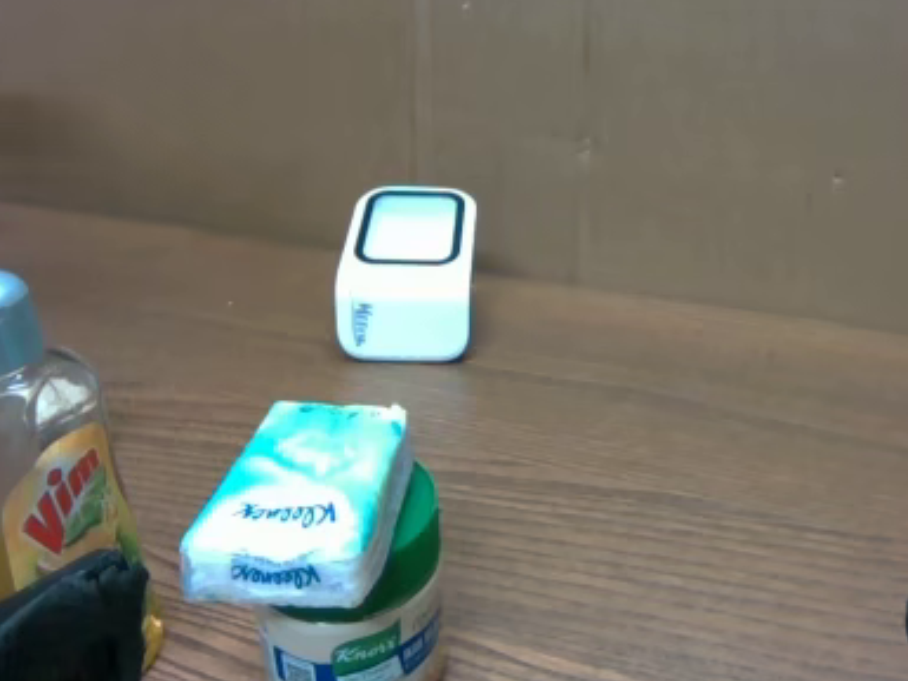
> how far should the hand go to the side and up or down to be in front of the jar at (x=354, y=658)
6.3 centimeters to the left, then 13.7 centimeters down
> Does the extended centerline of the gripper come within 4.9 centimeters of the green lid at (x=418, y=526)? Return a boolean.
false
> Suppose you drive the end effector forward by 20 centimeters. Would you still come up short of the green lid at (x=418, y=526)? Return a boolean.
false
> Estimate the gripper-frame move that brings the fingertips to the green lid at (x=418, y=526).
4.2 centimeters to the left, then 9.7 centimeters down, then 12.7 centimeters forward
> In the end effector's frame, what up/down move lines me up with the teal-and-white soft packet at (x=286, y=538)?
7.4 centimeters down
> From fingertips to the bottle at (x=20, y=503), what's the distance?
21.9 centimeters
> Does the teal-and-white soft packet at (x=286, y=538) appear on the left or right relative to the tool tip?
left
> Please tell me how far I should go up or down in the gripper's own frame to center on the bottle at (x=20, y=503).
8.2 centimeters down
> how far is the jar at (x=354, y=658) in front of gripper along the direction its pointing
10.8 centimeters
